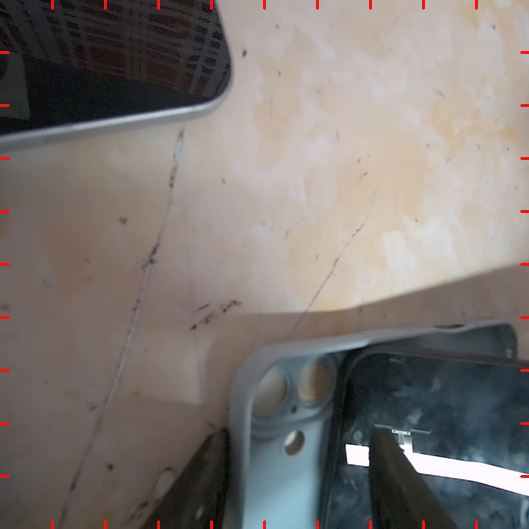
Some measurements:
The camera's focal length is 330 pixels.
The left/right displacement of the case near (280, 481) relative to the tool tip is 0.5 centimeters to the left.
